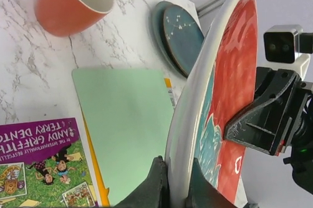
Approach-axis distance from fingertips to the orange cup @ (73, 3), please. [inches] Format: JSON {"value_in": 9.7}
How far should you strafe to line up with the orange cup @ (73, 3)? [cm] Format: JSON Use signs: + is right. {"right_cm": -13.6}
